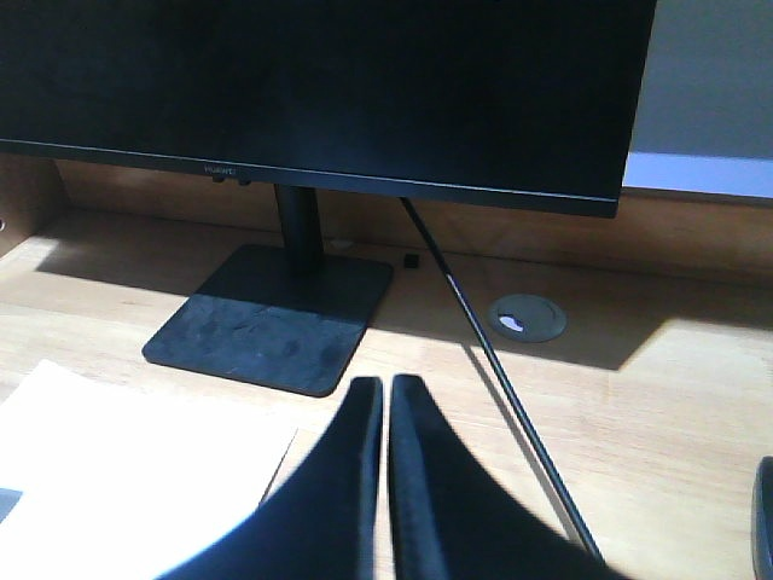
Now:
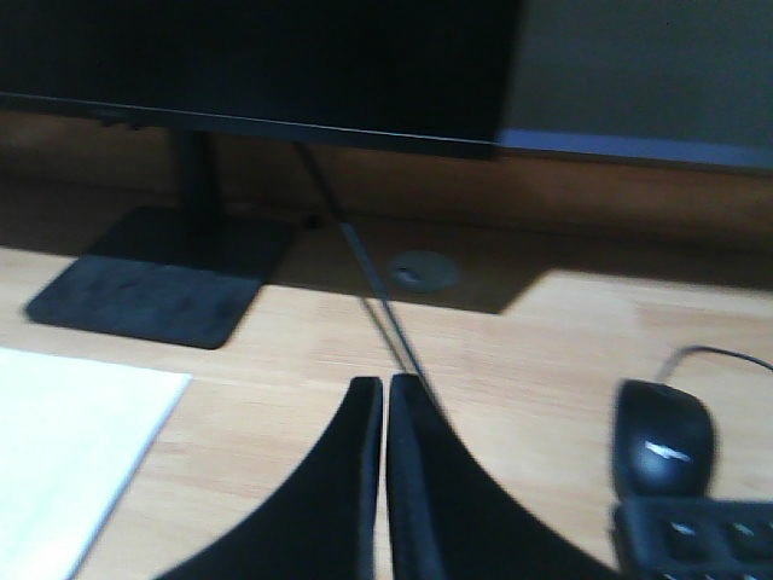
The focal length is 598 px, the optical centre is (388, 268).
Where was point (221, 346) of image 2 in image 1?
[328, 394]
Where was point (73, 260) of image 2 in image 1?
[184, 300]
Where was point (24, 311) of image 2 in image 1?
[144, 351]
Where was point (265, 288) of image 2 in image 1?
[368, 333]
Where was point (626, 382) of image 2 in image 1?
[765, 457]
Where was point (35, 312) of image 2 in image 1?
[153, 353]
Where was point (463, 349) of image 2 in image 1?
[577, 410]
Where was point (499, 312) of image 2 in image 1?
[616, 368]
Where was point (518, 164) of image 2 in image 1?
[635, 205]
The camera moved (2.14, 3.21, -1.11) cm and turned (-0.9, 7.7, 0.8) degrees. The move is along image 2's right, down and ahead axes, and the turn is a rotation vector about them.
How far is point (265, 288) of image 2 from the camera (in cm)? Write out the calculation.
In image 1: (368, 333)
Lens distortion: small
Without the rotation = (368, 333) rotated by (0.9, -7.7, -0.8) degrees = (288, 325)
Disparity in y = 325 - 288 = 37 px
Pixels from centre = 325 - 268 = 57 px
Depth = (focal length * move down - pixels from centre * move ahead) / disparity = (598 * 3.21 - 57 * (-1.11)) / 37 = (1919.58 - (-63.27)) / 37 = 1982.85 / 37 = 53.6 cm
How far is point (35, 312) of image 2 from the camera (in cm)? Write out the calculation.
In image 1: (153, 353)
Lens distortion: small
Without the rotation = (153, 353) rotated by (0.9, -7.7, -0.8) degrees = (56, 353)
Disparity in y = 353 - 312 = 41 px
Pixels from centre = 353 - 268 = 85 px
Depth = (focal length * move down - pixels from centre * move ahead) / disparity = (598 * 3.21 - 85 * (-1.11)) / 41 = (1919.58 - (-94.35)) / 41 = 2013.93 / 41 = 49.1 cm
